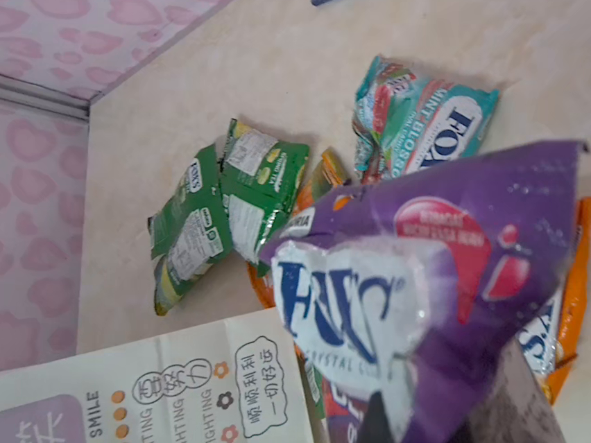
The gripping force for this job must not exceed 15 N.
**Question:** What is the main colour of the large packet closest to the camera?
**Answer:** The large packet closest to the camera is mainly purple.

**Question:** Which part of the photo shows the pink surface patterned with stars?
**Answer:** The left side, but the pattern is hearts, not stars.

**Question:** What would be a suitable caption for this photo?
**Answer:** Assorted Fox's packets on a pale surface

**Question:** Report the depth value at the purple pouch at column 476, row 204. In centimeters, please.
**Answer:** about 7.5 cm

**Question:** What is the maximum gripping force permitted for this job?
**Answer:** 15 N

